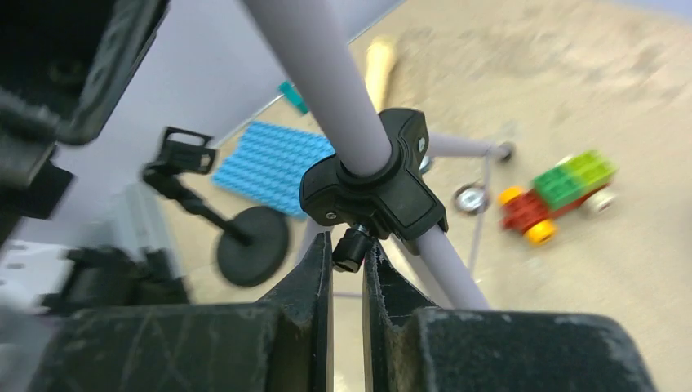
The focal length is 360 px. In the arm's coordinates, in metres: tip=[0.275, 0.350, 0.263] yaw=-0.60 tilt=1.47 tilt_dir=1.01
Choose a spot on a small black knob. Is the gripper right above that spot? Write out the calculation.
Small black knob: at (351, 249)
Going straight down, the gripper lands at: (348, 263)
Error right in the image ≈ 0.010 m
Error up in the image ≈ -0.009 m (measured parallel to the ground, though from here the point appears above the landing spot)
Image right, in the arm's axes = (cos(yaw), sin(yaw)) = (cos(-0.60), sin(-0.60)) = (0.825, -0.565)
Image up, in the arm's axes = (-sin(yaw), cos(yaw)) = (0.565, 0.825)
Move = error right · image right + error up · image up = 0.010 · (0.825, -0.565) + (-0.009) · (0.565, 0.825) = (0.003, -0.013) m
Goal = tip + move = (0.275, 0.350) + (0.003, -0.013) = (0.278, 0.337) m
Length of the move = √(0.003² + (-0.013)²) = 0.013 m
Lined up (within 0.02 m)? 0.013 < 0.02, so yes
